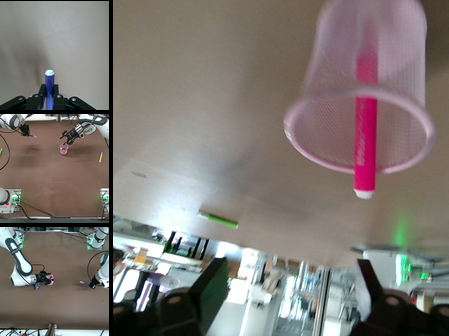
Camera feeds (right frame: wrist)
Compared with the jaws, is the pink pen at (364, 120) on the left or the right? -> right
